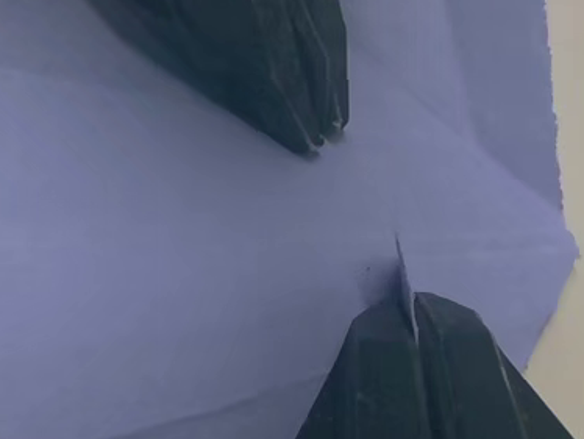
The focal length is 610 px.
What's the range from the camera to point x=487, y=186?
12.4 cm.
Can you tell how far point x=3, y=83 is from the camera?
10.0 cm.
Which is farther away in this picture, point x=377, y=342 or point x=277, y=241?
Point x=277, y=241.
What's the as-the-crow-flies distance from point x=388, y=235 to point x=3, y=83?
6.7 cm.
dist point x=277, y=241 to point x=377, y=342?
3.5 cm.
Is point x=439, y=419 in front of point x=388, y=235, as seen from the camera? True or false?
True.
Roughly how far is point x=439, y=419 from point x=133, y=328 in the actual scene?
4.5 cm.
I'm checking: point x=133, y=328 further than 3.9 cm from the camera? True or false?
True.
